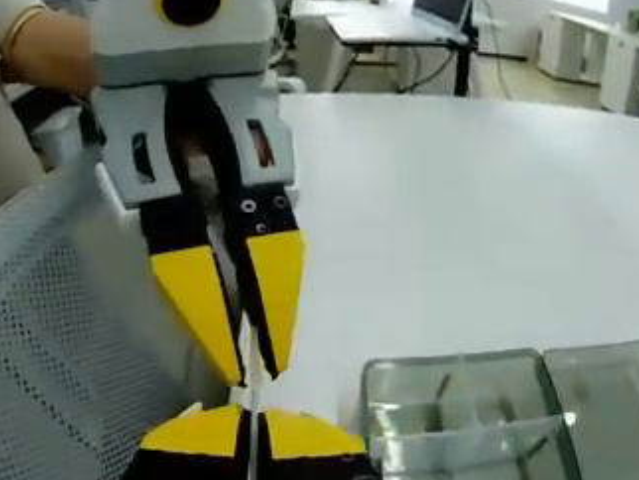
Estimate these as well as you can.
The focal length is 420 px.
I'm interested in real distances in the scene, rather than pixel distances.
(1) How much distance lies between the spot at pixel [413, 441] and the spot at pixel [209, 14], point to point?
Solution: approximately 20.6 cm
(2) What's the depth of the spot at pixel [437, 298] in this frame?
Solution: approximately 33.3 cm
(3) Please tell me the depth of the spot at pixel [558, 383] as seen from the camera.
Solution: approximately 22.6 cm
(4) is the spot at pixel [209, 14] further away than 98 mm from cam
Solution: yes
